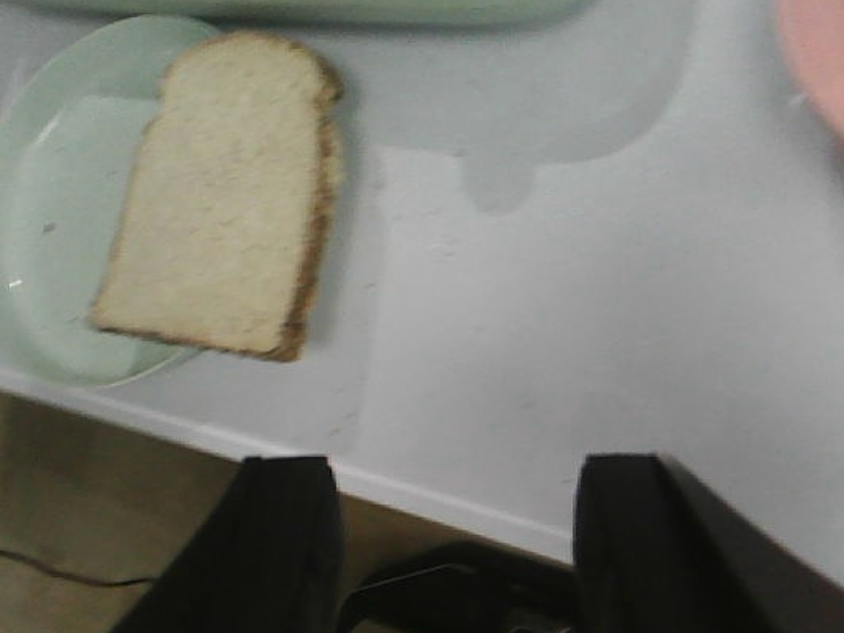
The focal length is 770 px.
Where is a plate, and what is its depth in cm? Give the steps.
Location: (51, 178)
Edges: (72, 384), (99, 30)
Size in pixels = √((99 - 72)² + (384 - 30)²) = 355 px
Actual size ≈ 17.5 cm
Distance from the camera = focal length · actual size / size in pixels = 770 · 17.5 / 355 = 38.0 cm
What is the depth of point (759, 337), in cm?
25.0
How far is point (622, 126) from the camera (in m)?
0.282
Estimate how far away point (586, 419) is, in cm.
26.4
